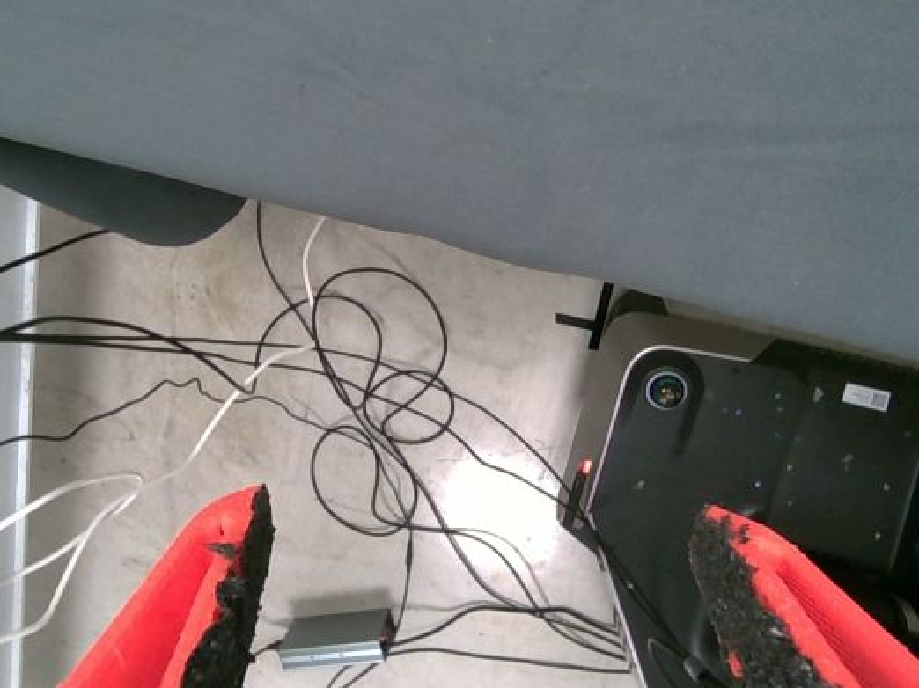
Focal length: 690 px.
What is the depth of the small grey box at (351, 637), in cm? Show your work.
True span ≈ 22.5 cm
Opposite edges: (281, 642), (392, 635)
Span in pixels = √((392 - 281)² + (642 - 635)²) = 111 px
Distance = focal length × true span / span in pixels = 690 × 22.5 / 111 = 139.9 cm
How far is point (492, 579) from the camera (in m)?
1.339
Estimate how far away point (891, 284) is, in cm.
23.2
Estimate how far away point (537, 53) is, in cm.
23.0
